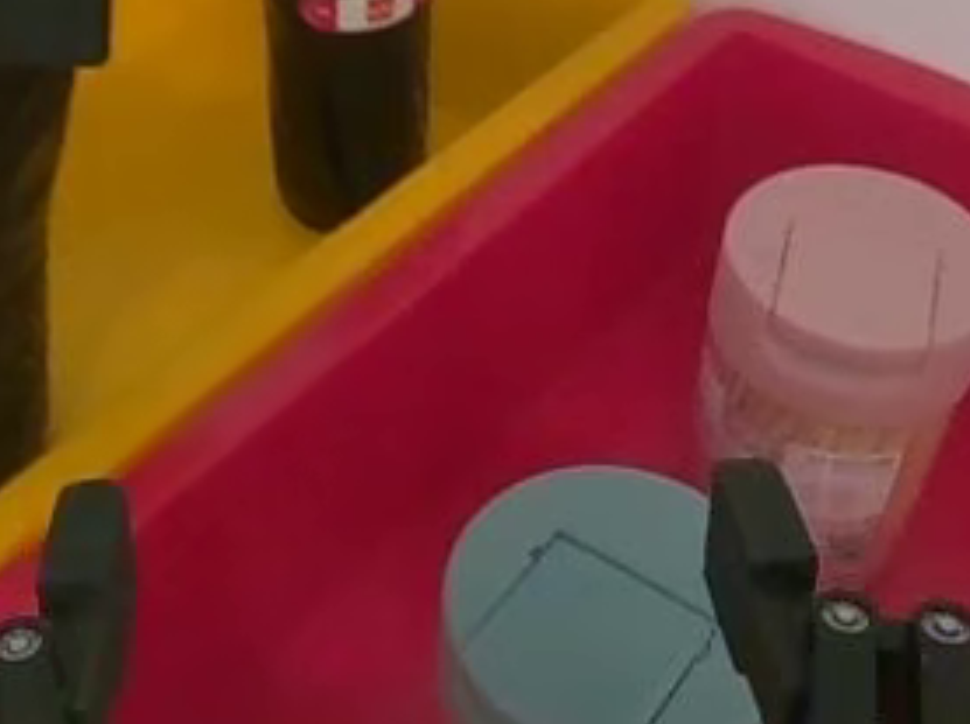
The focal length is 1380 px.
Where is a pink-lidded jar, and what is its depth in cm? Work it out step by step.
Position in the image: (863, 285)
Edges: (713, 305), (946, 418)
Apparent size = √((946 − 713)² + (418 − 305)²) = 259 px
True size ≈ 4.4 cm
Depth = focal length × true size ÷ apparent size = 1380 × 4.4 ÷ 259 = 23.4 cm
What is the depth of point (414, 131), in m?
0.342
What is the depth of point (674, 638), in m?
0.183
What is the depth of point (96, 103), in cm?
40.2
